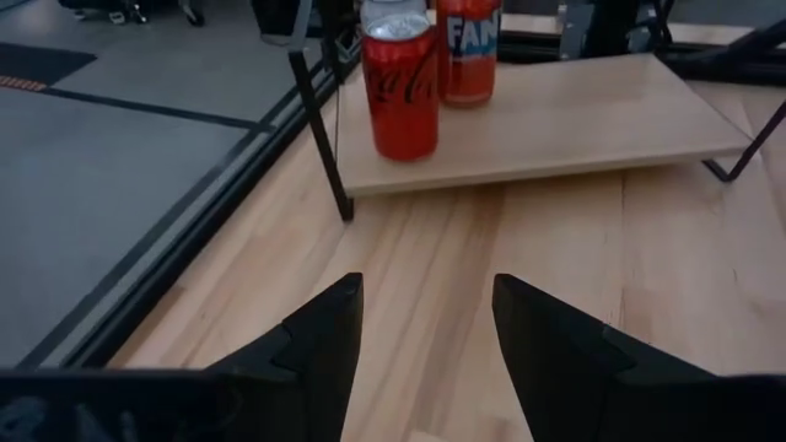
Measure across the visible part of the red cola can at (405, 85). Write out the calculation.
Real span ≈ 6.0 cm
Edges: (366, 87), (436, 85)
Span in pixels = √((436 - 366)² + (87 - 85)²) = 70 px
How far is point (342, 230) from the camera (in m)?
0.41
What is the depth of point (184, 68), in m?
2.69
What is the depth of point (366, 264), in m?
0.37
